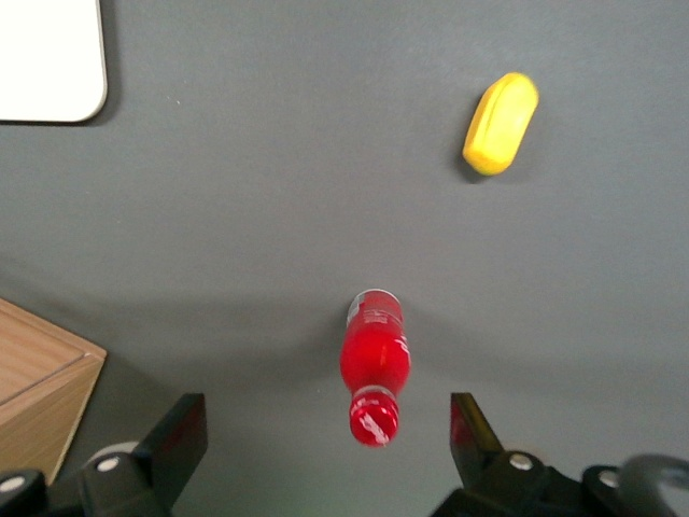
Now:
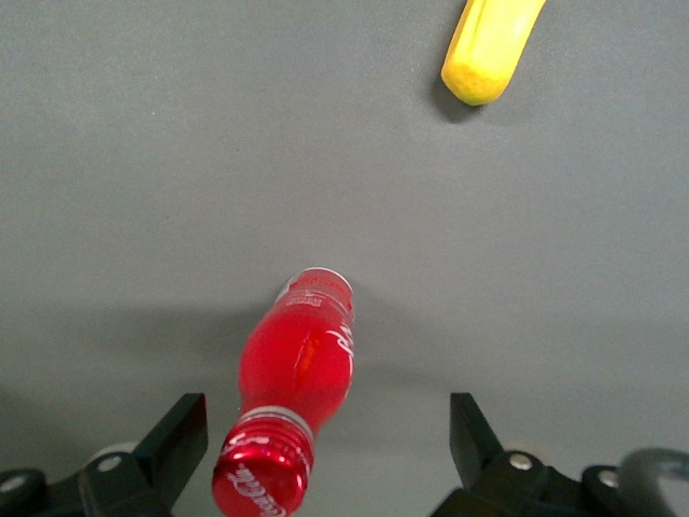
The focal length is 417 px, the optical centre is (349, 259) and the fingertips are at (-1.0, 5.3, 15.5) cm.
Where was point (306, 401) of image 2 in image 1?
[389, 381]
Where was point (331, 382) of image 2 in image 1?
[400, 371]
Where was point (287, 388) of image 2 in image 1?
[379, 375]
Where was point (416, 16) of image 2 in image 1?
[442, 110]
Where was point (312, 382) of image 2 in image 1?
[390, 371]
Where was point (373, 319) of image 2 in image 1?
[415, 324]
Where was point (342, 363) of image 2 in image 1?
[405, 359]
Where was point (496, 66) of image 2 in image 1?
[502, 154]
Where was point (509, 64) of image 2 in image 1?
[512, 151]
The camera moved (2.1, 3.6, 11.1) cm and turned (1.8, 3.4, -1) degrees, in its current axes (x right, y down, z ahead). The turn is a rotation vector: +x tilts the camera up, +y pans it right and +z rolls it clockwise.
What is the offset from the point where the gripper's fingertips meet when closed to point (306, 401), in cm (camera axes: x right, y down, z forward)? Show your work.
Same point in image 1: (389, 381)
Lens distortion: small
Without the rotation = (389, 381) rotated by (-1.8, -3.4, 1) degrees = (362, 395)
Parallax in x = 362 − 306 = 56 px
Pixels from centre = 362 − 349 = 13 px
Depth = (focal length × move right − pixels from centre × move ahead) ÷ parallax = (417 × 2.1 − 13 × 11.1) ÷ 56 = (875.7 − 144.3) ÷ 56 = 731.4 ÷ 56 = 13.1 cm
Right of the camera = (x − centre x) × depth ÷ focal length = (306 − 349) × 13.1 ÷ 417 = -1.4 cm
Down from the camera = (y − centre y) × depth ÷ focal length = (401 − 259) × 13.1 ÷ 417 = 4.5 cm
Offset = (right, down, depth) − fingertips = (-1.4, 4.5, 13.1) − (-1.0, 5.3, 15.5) = (-0.4, -0.8, -2.4) cm
Between the fingers? maybe
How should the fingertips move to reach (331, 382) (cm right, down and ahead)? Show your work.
Same point in image 1: (400, 371)
Lens distortion: small
Without the rotation = (400, 371) rotated by (-1.8, -3.4, 1) degrees = (373, 385)
Parallax in x = 373 − 331 = 42 px
Pixels from centre = 373 − 349 = 24 px
Depth = (focal length × move right − pixels from centre × move ahead) ÷ parallax = (417 × 2.1 − 24 × 11.1) ÷ 42 = (875.7 − 266.4) ÷ 42 = 609.3 ÷ 42 = 14.5 cm
Right of the camera = (x − centre x) × depth ÷ focal length = (331 − 349) × 14.5 ÷ 417 = -0.6 cm
Down from the camera = (y − centre y) × depth ÷ focal length = (382 − 259) × 14.5 ÷ 417 = 4.3 cm
Offset = (right, down, depth) − fingertips = (-0.6, 4.3, 14.5) − (-1.0, 5.3, 15.5) = (0.4, -1.0, -1.0) cm
Between the fingers? maybe
